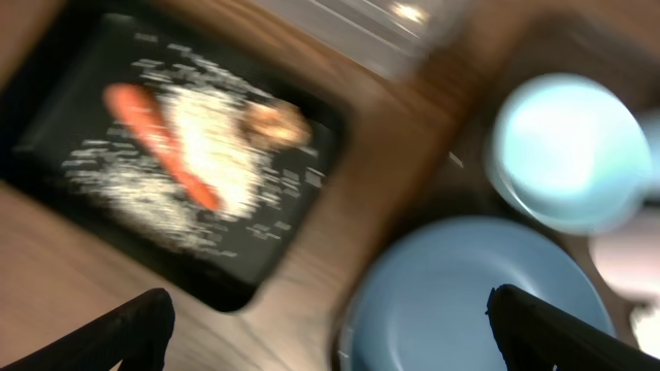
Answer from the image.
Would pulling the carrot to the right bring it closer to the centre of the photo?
yes
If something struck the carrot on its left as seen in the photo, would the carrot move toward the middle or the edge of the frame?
the middle
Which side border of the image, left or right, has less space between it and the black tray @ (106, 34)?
left
